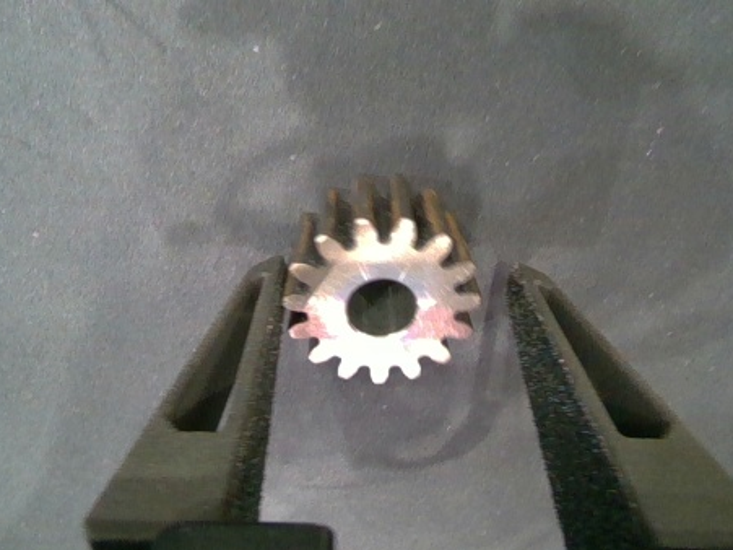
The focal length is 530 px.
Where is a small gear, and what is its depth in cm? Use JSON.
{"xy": [382, 298], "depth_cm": 12.0}
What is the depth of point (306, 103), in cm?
11.2
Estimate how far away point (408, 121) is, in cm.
11.5
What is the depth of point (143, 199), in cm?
12.4
